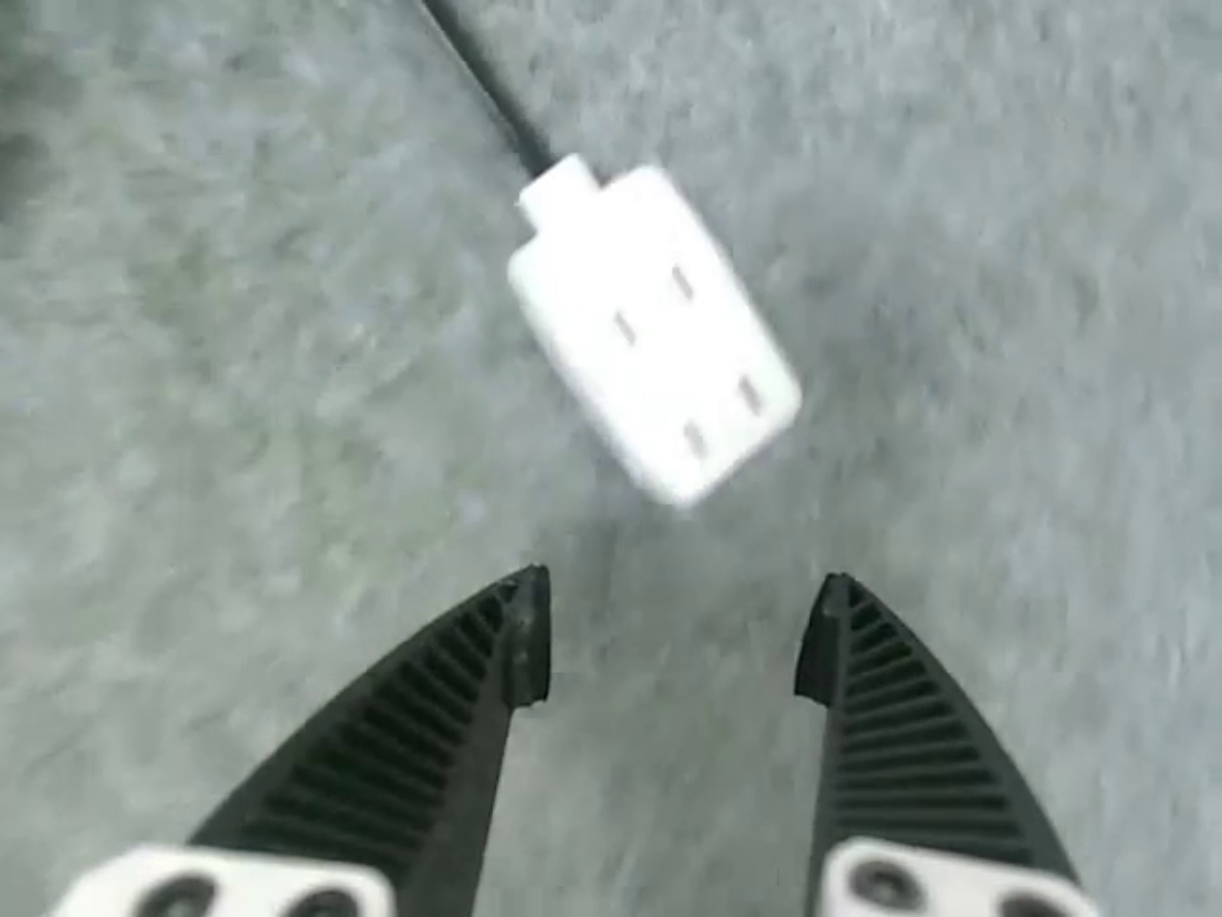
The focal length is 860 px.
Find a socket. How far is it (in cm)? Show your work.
Position in the image: (653, 352)
Edges: (510, 284), (668, 175)
Size in pixels = √((668 − 510)² + (284 − 175)²) = 192 px
Real size ≈ 3.3 cm
Depth = focal length × real size ÷ size in pixels = 860 × 3.3 ÷ 192 = 14.8 cm
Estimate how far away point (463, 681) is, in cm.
10.3
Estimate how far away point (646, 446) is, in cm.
14.6
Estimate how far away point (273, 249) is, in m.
0.137
